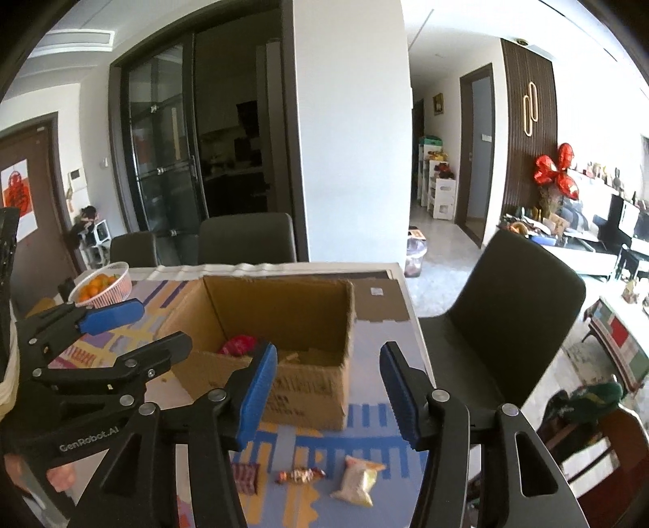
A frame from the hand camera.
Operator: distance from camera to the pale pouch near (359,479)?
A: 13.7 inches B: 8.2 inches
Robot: B
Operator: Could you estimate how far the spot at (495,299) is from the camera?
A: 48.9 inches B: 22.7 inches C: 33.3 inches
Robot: B
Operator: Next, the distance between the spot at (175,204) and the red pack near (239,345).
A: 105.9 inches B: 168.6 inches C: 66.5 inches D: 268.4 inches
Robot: C
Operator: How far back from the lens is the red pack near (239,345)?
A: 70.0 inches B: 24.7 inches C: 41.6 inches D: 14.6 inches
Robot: D
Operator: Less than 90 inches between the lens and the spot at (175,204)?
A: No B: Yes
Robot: B
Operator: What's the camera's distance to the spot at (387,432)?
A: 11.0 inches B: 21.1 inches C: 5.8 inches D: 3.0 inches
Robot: A
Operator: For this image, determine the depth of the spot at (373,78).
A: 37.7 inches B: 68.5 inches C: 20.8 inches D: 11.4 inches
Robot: A
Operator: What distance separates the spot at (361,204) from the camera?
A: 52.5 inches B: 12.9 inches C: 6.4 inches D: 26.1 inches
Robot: A
